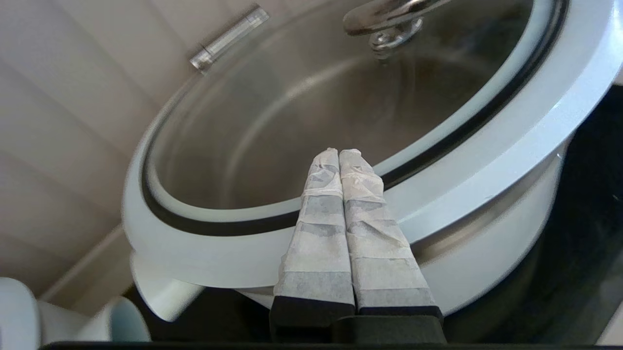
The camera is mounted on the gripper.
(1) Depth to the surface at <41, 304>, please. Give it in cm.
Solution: 24.3 cm
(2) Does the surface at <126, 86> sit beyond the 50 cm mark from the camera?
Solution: no
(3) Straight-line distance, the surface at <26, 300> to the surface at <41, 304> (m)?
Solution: 0.016 m
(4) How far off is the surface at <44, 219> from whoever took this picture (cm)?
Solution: 37.6 cm
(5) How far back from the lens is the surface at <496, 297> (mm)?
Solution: 210 mm
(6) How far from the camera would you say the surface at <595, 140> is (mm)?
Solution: 244 mm
